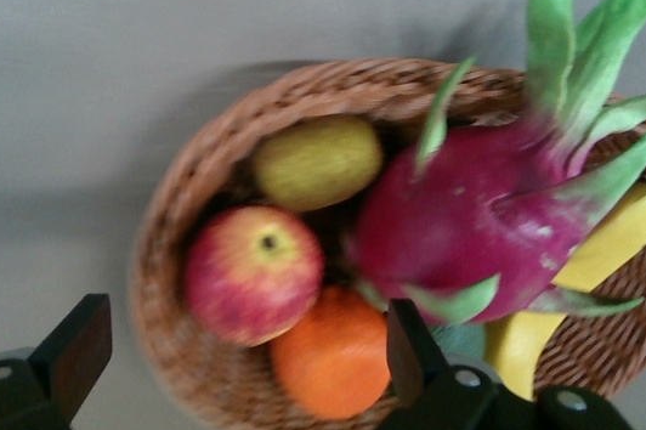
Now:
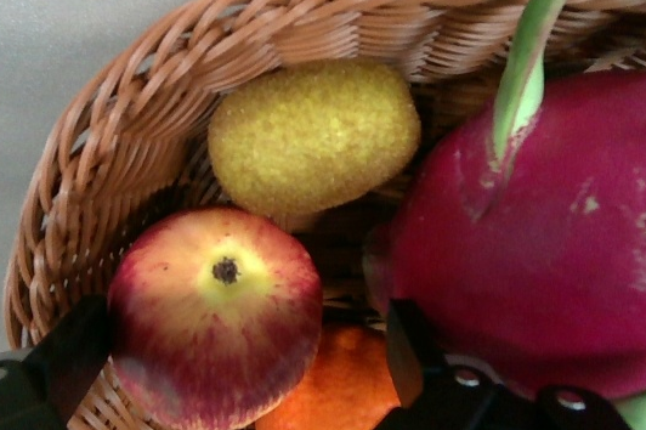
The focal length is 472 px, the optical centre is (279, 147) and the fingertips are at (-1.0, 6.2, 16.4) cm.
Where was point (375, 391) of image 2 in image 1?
[352, 319]
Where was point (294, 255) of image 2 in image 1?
[308, 237]
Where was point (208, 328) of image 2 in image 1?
[255, 275]
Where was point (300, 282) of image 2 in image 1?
[311, 253]
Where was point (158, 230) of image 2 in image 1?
[226, 215]
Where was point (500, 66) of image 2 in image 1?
[424, 119]
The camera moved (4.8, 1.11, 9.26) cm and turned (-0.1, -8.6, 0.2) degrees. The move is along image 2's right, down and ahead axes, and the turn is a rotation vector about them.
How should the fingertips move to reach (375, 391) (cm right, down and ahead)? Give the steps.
In image 1: (352, 319)
Lens distortion: small
With the camera's turn undone = (352, 319) rotated by (0.1, 8.6, -0.2) degrees = (427, 324)
Parallax in y = 324 - 391 = -67 px
Pixels from centre = 324 - 147 = 177 px
Depth = (focal length · move down - pixels from centre · move ahead) / parallax = (472 · 1.11 - 177 · 9.26) / (-67) = (523.92 - 1639.02) / (-67) = -1115.1 / (-67) = 16.6 cm
Right of the camera = (x - centre x) · depth / focal length = (375 - 279) · 16.6 / 472 = 3.4 cm
Down from the camera = (y - centre y) · depth / focal length = (391 - 147) · 16.6 / 472 = 8.6 cm
From the fingertips = (right, down, depth) - fingertips = (3.4, 8.6, 16.6) - (-1.0, 6.2, 16.4) = (4.4, 2.4, 0.2) cm
Between the fingers? no
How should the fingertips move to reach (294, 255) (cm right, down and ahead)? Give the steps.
In image 1: (308, 237)
Lens distortion: small
With the camera's turn undone = (308, 237) rotated by (0.1, 8.6, -0.2) degrees = (381, 238)
Parallax in x = 381 - 294 = 87 px
Pixels from centre = 381 - 279 = 102 px
Depth = (focal length · move right - pixels from centre · move ahead) / parallax = (472 · 4.8 - 102 · 9.26) / 87 = (2265.6 - 944.52) / 87 = 1321.08 / 87 = 15.2 cm
Right of the camera = (x - centre x) · depth / focal length = (294 - 279) · 15.2 / 472 = 0.5 cm
Down from the camera = (y - centre y) · depth / focal length = (255 - 147) · 15.2 / 472 = 3.5 cm
From the fingertips = (right, down, depth) - fingertips = (0.5, 3.5, 15.2) - (-1.0, 6.2, 16.4) = (1.5, -2.7, -1.2) cm
Between the fingers? no
